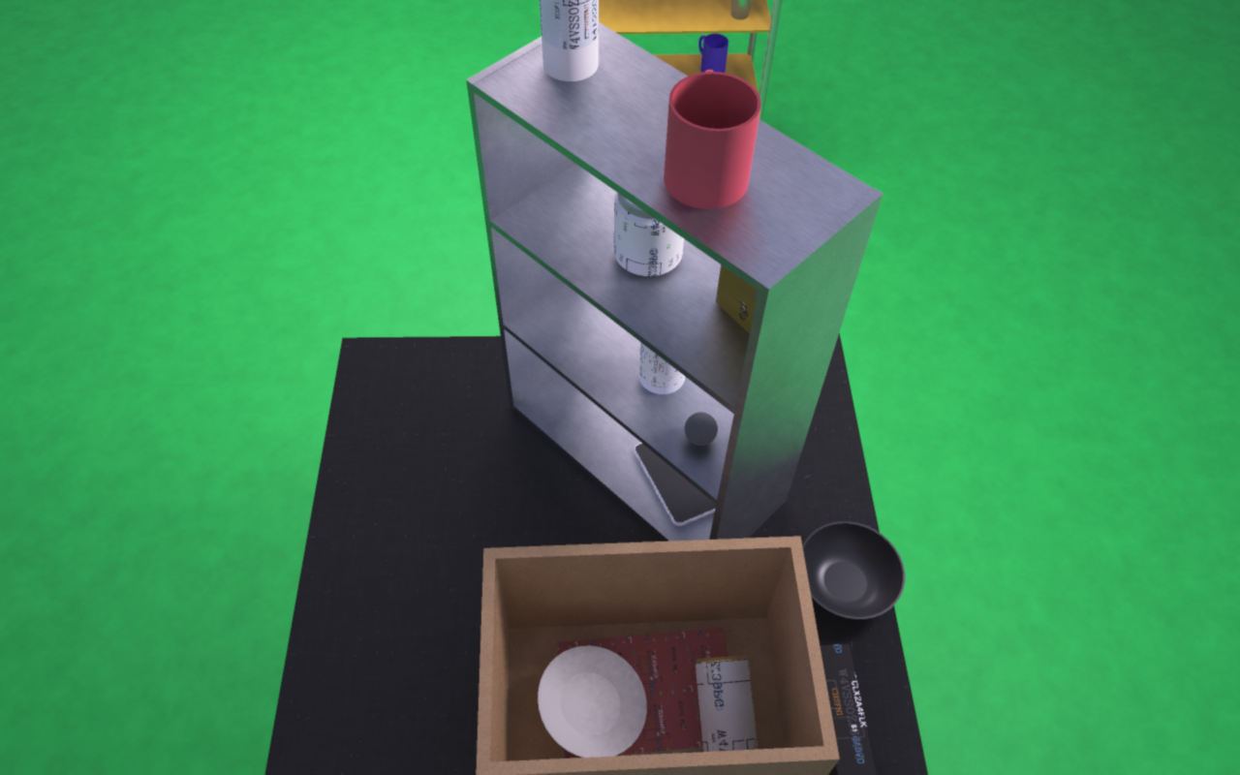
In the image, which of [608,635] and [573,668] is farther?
[608,635]

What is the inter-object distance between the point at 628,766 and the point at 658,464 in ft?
1.740

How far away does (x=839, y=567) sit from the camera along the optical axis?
1391 mm

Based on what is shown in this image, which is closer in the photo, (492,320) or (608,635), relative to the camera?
(608,635)

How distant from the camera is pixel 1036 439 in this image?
2410mm

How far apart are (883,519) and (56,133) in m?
2.687

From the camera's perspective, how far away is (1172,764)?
1962mm

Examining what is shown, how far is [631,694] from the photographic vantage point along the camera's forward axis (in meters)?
1.249

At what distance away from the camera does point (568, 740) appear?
118.9 cm

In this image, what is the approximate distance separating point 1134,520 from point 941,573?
0.500m

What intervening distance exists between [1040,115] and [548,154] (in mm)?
2463

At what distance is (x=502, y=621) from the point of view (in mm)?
1223

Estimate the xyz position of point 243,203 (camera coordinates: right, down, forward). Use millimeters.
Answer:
(-1094, -534, 2841)

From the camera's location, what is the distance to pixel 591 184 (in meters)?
1.247

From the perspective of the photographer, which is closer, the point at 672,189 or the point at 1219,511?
the point at 672,189

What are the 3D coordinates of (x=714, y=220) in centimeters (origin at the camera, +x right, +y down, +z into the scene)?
(9.0, -15.9, 93.0)

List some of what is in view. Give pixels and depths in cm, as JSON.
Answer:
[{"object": "ball", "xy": [700, 428], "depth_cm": 122.7}, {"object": "can", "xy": [726, 703], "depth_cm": 117.8}]

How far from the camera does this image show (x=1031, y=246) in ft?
9.160
